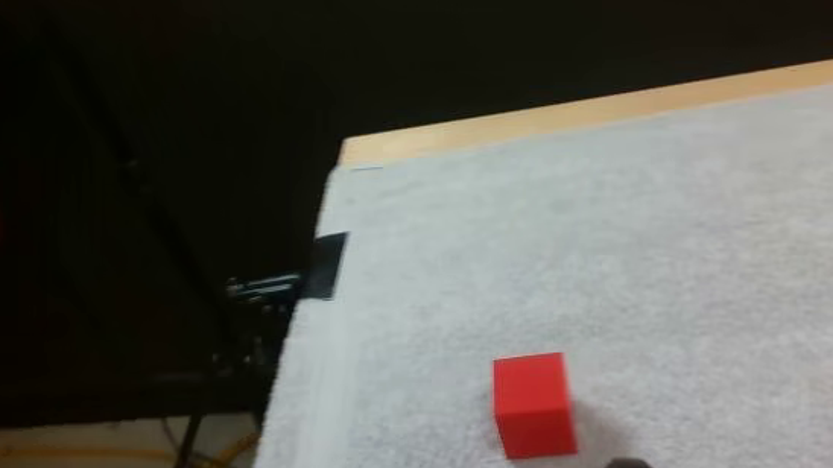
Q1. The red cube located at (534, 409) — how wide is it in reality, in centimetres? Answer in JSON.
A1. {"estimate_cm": 3.9}

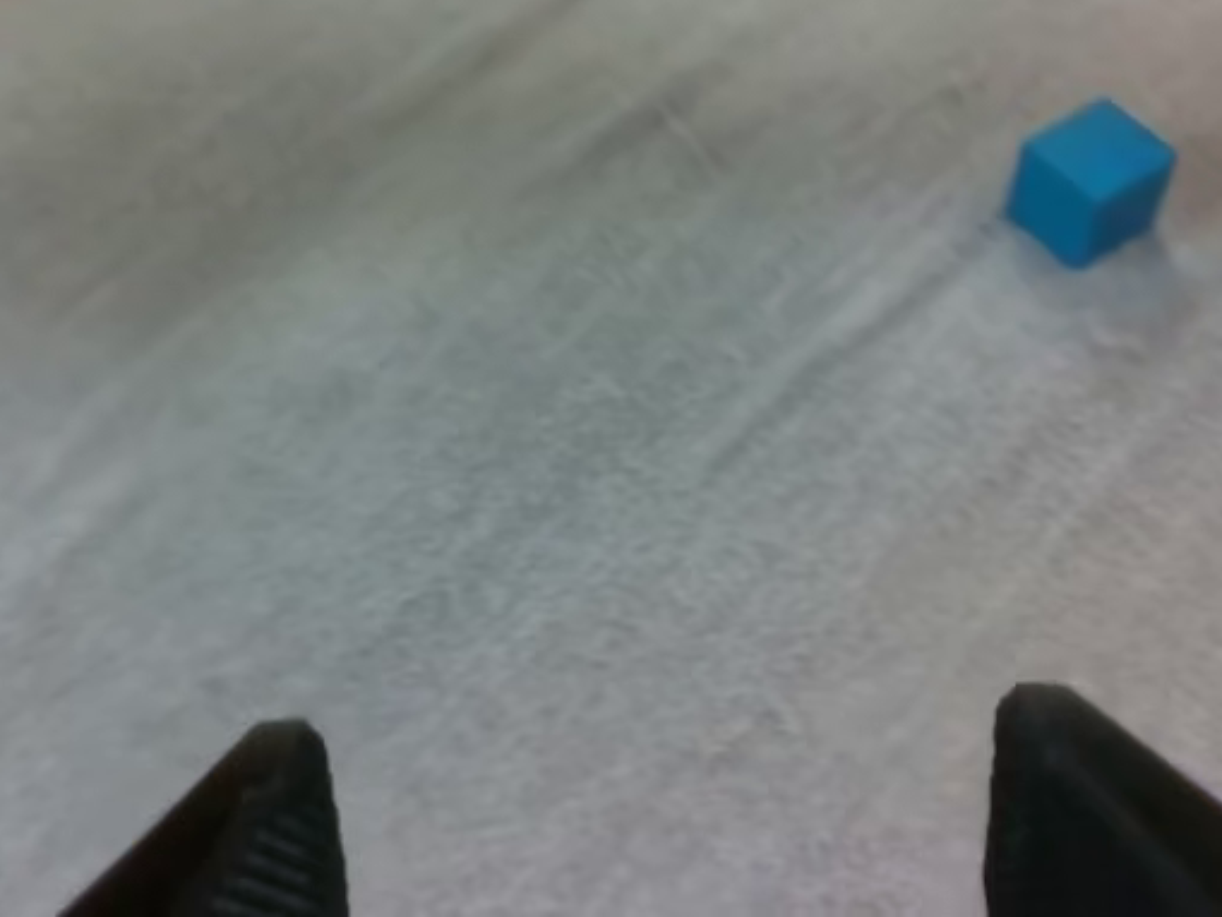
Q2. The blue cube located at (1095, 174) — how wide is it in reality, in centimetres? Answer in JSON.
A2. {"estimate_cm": 5.7}

